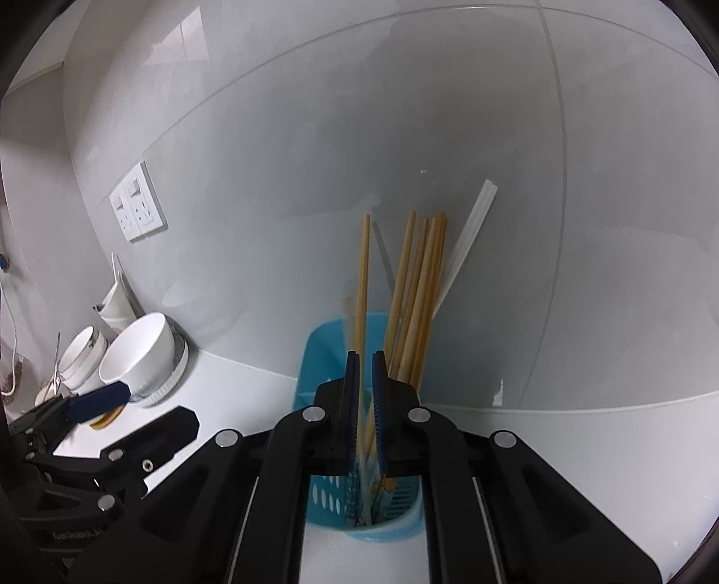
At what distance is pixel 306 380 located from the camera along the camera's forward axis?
0.19 metres

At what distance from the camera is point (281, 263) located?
22.8 centimetres

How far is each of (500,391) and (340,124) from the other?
0.849ft

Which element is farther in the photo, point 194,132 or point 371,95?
point 194,132

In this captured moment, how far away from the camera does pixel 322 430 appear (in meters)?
0.07

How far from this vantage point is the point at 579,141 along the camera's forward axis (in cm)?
9.7

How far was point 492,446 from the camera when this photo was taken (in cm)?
6.3

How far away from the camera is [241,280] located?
0.26 m

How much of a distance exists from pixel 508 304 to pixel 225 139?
0.802 feet

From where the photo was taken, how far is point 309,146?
156 mm

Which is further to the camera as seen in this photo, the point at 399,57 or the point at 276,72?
the point at 276,72

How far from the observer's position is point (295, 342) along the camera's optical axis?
294mm

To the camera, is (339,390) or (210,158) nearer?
(339,390)

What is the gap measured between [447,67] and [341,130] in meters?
0.07

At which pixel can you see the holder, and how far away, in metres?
(324,351), 0.225 metres

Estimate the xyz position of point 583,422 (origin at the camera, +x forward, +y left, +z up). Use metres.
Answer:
(0.202, -0.230, -0.137)

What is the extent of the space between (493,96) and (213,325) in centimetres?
40.6

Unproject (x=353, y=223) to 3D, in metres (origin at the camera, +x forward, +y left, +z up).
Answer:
(0.181, 0.008, 0.047)
